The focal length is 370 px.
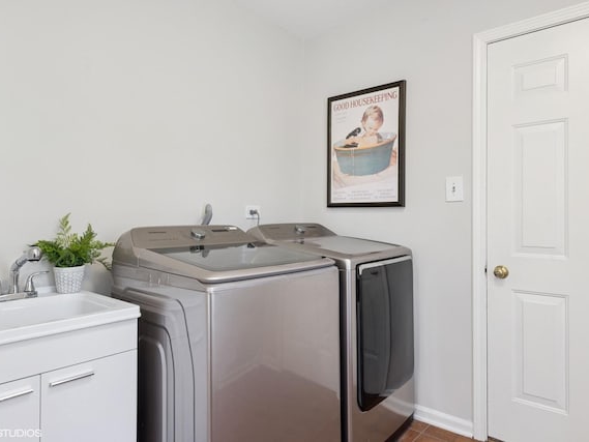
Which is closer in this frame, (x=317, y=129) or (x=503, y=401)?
(x=503, y=401)

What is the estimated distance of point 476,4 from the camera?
79.5 inches

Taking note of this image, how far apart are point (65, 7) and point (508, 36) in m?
2.12

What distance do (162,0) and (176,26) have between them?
0.44ft

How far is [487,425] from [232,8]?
282 cm

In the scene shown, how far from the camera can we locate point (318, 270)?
5.25 ft

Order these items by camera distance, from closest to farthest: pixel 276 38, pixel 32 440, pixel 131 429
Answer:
pixel 32 440
pixel 131 429
pixel 276 38

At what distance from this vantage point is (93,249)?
159 centimetres

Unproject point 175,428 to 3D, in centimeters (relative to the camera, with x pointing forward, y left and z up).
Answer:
(132, 42, -74)

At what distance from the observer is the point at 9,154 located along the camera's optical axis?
1454 millimetres

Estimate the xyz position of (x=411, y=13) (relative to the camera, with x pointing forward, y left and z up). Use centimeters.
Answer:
(226, -71, 125)

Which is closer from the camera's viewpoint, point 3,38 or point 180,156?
point 3,38

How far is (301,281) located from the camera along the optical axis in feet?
4.91

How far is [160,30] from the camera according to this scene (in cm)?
195

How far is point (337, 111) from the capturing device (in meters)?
2.59

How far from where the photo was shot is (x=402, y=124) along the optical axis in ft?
7.49

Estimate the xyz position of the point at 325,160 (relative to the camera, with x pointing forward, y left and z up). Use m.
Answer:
(2.69, -0.22, 0.43)

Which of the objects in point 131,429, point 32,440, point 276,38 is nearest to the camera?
point 32,440

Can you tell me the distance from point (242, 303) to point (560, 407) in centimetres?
165

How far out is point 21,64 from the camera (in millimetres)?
1485

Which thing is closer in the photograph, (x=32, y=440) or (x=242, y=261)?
(x=32, y=440)

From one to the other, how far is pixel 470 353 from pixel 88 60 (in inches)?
94.9

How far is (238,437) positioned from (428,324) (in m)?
1.35
